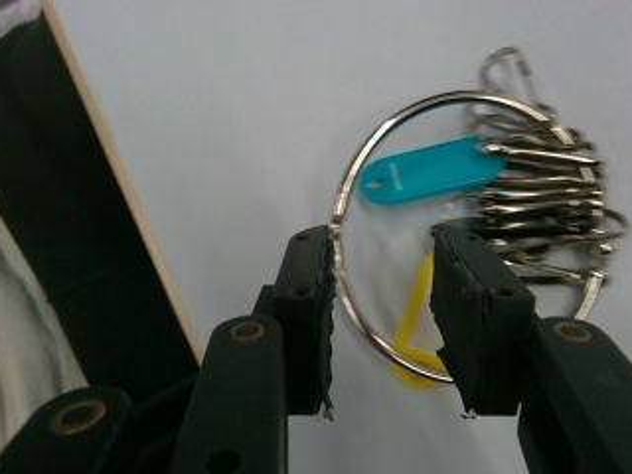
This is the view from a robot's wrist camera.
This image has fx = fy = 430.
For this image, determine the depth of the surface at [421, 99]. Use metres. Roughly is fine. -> 0.15 m or so.
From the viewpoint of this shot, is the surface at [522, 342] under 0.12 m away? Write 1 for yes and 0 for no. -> 1
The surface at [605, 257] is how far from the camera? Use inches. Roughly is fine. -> 5 in.
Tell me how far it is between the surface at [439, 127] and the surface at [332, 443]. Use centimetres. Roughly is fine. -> My estimate is 11 cm.
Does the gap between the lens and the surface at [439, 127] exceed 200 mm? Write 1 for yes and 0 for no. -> 0
